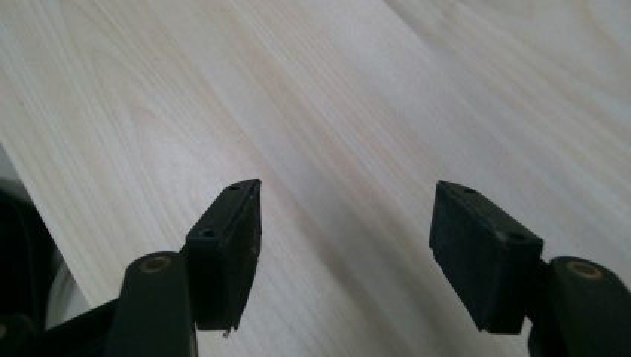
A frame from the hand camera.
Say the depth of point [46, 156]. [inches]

It's roughly 6.4 in from the lens.

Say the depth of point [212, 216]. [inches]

It's roughly 3.0 in from the lens.

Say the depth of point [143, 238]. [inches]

It's roughly 5.9 in from the lens.

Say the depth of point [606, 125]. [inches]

It's roughly 4.9 in from the lens.

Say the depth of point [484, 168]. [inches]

It's roughly 5.1 in from the lens.

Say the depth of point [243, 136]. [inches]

It's roughly 5.9 in from the lens.

